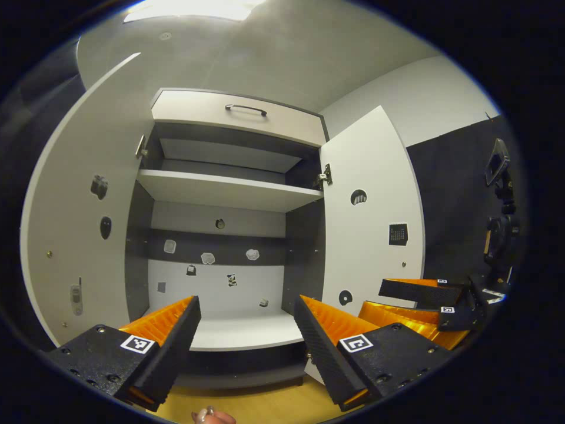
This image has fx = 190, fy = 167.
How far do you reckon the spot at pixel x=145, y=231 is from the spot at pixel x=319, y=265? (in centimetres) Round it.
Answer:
52
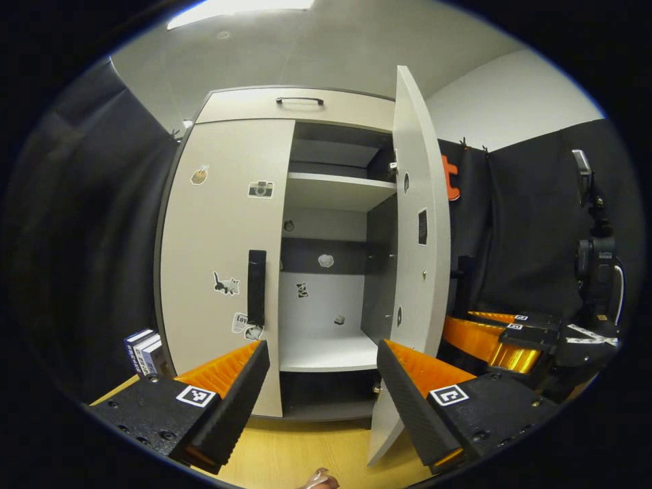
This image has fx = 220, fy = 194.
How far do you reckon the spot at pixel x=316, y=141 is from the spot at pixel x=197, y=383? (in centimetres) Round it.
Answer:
59
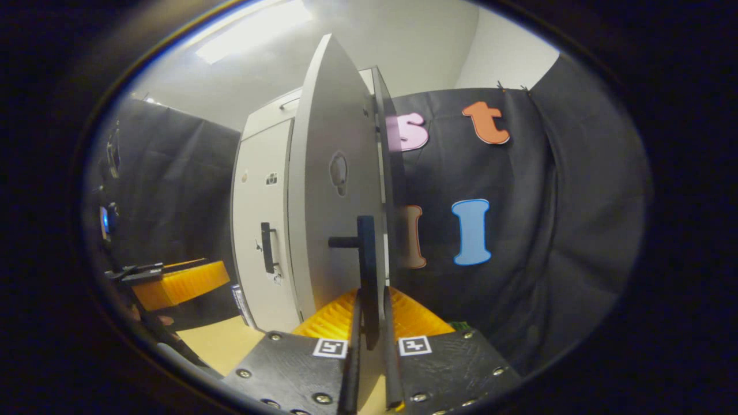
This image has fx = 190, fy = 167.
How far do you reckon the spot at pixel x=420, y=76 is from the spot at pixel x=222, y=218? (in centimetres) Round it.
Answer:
217
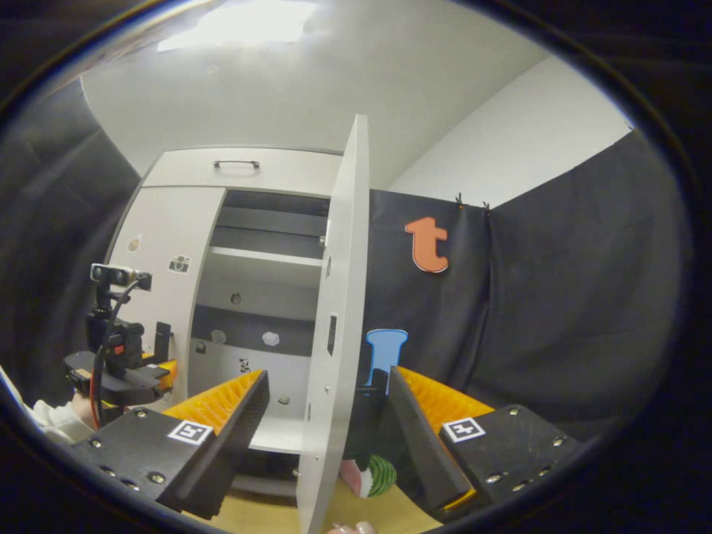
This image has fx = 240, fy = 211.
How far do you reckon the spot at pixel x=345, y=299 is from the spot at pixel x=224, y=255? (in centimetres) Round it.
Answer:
32
